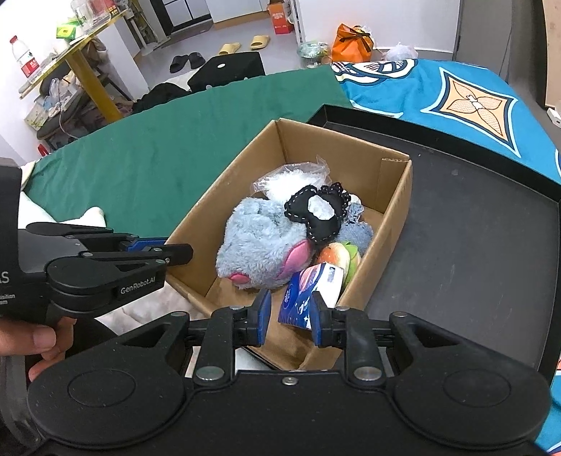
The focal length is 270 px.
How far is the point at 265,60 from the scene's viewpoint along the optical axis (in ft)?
4.699

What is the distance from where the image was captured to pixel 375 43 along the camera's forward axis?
1.134 metres

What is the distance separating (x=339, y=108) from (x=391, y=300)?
0.289 m

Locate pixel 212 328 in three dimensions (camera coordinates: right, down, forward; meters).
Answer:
(-0.021, 0.032, 0.079)

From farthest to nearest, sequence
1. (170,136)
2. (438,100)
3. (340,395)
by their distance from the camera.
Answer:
(170,136) > (438,100) > (340,395)

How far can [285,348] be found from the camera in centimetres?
23.0

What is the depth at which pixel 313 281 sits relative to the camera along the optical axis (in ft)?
0.639

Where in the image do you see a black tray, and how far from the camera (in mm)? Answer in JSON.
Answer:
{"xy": [462, 245], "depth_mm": 256}

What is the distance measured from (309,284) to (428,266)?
0.488ft

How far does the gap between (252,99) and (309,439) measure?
53.1 cm

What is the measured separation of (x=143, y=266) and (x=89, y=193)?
466 mm

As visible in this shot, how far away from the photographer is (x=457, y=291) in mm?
234

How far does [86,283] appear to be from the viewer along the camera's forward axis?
108mm

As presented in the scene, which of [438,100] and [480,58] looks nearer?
[438,100]

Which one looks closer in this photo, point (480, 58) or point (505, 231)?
point (505, 231)

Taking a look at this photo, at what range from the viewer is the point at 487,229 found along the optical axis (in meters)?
0.255

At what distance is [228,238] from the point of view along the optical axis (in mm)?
236

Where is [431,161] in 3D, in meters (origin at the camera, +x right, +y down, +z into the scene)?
(0.207, -0.092, 0.321)
